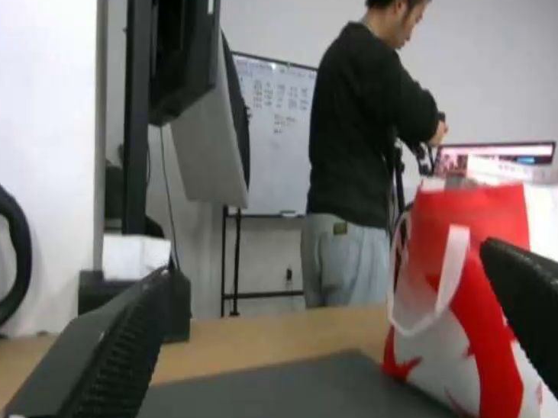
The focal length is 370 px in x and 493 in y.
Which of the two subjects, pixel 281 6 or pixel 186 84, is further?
pixel 281 6

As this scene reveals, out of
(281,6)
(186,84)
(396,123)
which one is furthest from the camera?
(281,6)

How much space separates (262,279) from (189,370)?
2508mm

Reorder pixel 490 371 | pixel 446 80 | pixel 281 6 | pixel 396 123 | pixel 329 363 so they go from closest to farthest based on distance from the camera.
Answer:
pixel 490 371, pixel 329 363, pixel 396 123, pixel 281 6, pixel 446 80

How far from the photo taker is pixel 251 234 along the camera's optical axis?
10.057ft

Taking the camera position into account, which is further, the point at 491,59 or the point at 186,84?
the point at 491,59

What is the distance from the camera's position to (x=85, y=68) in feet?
2.430

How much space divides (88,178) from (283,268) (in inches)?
98.18

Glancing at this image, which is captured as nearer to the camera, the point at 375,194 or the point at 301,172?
the point at 375,194

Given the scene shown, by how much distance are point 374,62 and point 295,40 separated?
5.689 ft

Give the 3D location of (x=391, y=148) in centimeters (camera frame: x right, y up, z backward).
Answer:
(41.9, 16.8, -138.4)

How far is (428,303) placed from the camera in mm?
515

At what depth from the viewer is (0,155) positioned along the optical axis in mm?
697

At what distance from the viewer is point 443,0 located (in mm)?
3411

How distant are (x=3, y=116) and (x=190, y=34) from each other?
1.194 ft

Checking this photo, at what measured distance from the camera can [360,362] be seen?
0.698m

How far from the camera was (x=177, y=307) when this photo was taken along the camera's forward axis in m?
0.736

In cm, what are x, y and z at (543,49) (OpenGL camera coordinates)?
(279.6, 126.6, -386.5)

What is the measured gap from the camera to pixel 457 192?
18.70 inches

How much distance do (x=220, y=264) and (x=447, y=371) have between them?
2600mm

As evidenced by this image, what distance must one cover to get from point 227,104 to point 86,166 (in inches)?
41.11

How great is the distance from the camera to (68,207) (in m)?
0.744

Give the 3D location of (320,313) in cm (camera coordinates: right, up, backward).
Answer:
(11.3, -20.9, -98.5)
